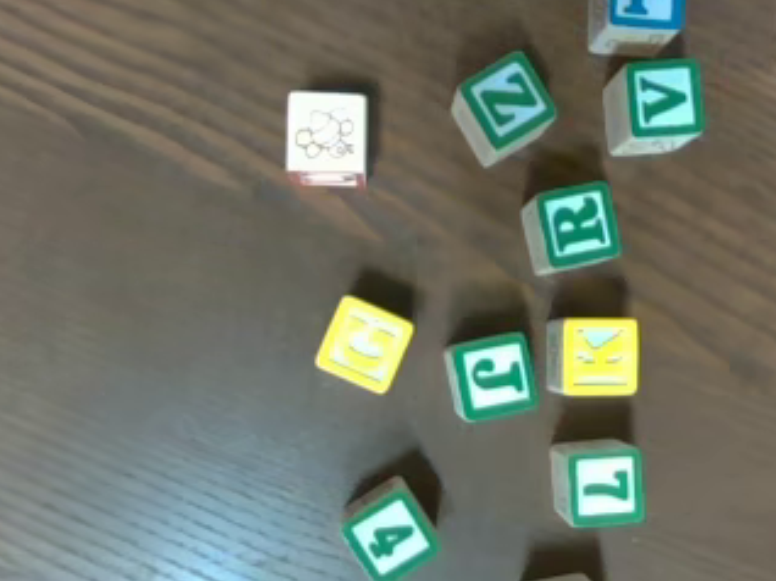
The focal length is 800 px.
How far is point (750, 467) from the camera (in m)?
0.349
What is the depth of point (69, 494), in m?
0.330
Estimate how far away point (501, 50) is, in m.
0.337
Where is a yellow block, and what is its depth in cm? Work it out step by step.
Position in the image: (359, 350)
Edges: (330, 330), (402, 361)
Span in the image = √((402 − 330)² + (361 − 330)²) = 78 px
Actual span ≈ 3.0 cm
Distance = focal length × actual span ÷ span in the image = 800 × 3.0 ÷ 78 = 30.8 cm
